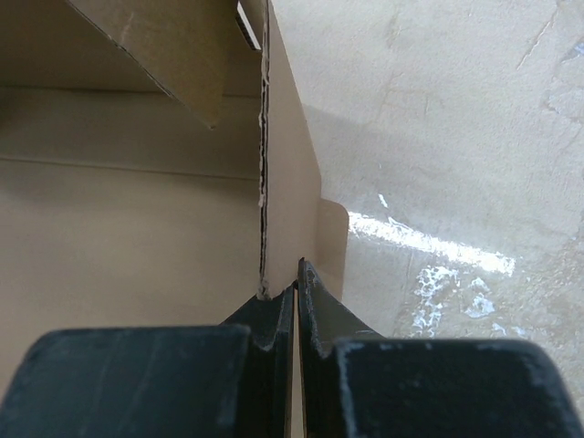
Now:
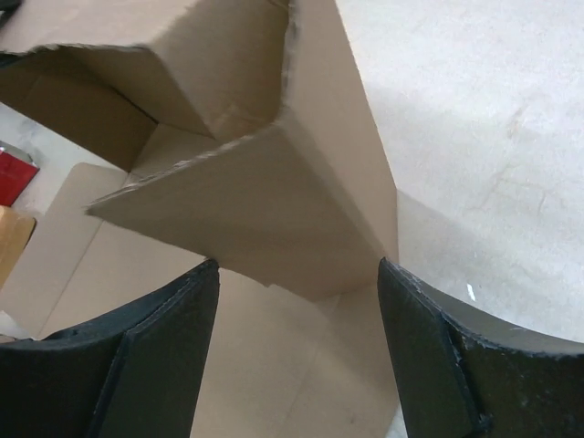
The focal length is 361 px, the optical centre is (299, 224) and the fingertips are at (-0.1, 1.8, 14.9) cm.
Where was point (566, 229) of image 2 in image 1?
[448, 126]
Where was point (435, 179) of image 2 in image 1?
[331, 101]
